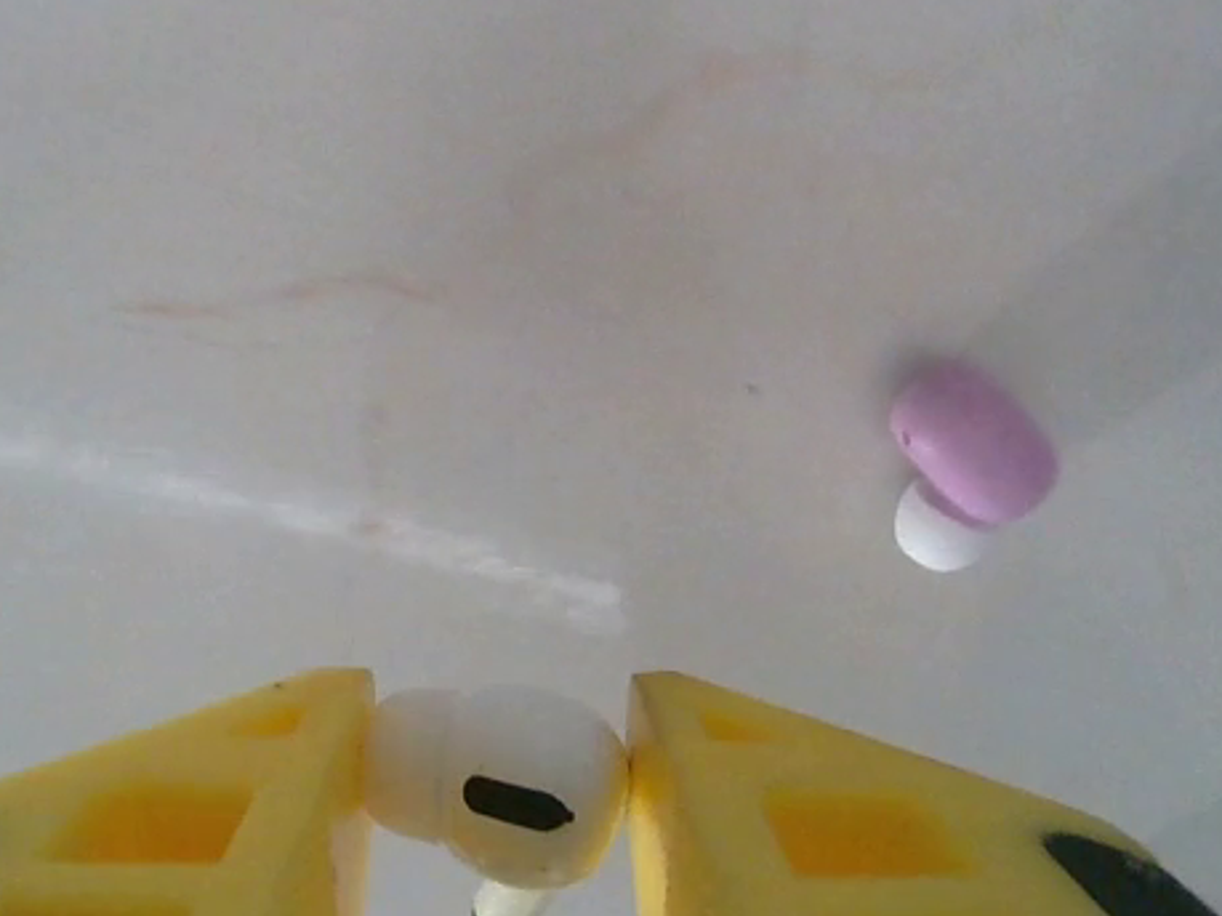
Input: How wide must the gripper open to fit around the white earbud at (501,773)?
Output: 2.1cm
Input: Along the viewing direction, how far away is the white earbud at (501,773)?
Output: 8.5cm
